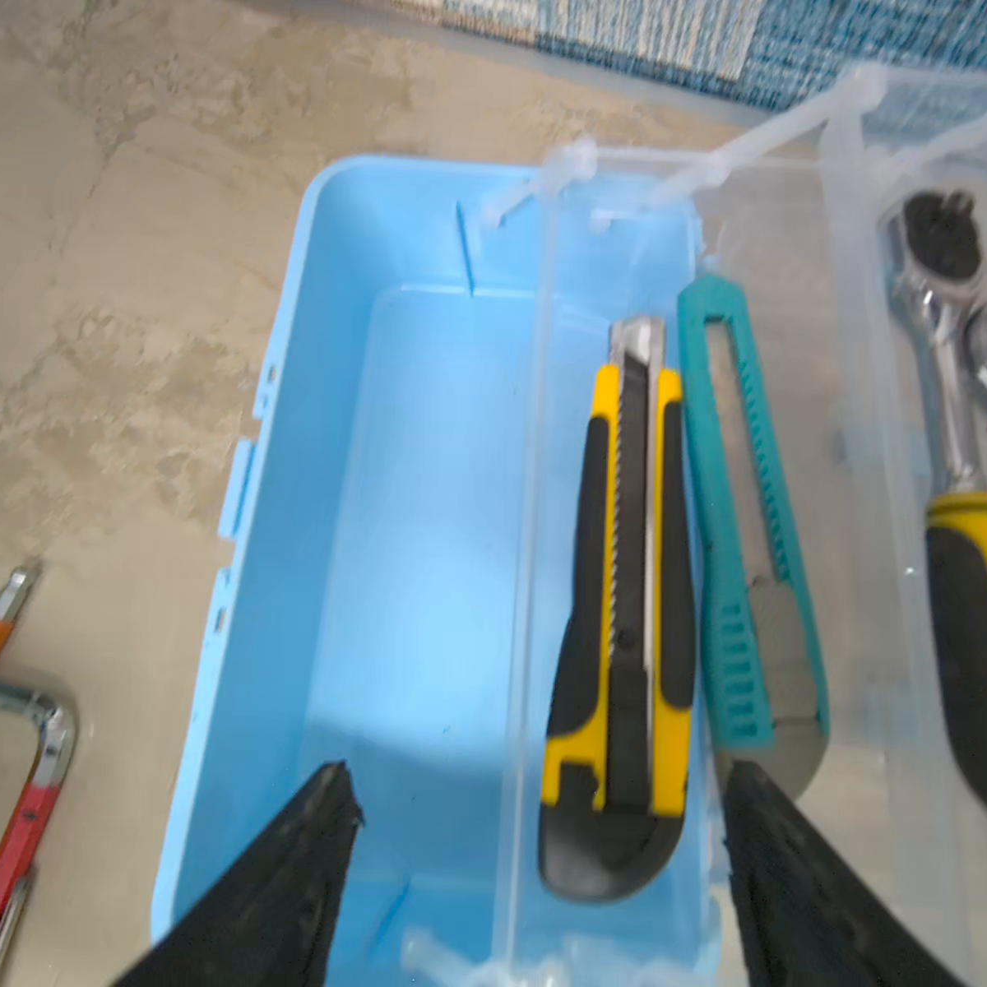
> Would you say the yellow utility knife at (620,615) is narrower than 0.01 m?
no
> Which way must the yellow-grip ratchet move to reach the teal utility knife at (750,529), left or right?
left
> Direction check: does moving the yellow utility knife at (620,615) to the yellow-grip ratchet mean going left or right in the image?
right
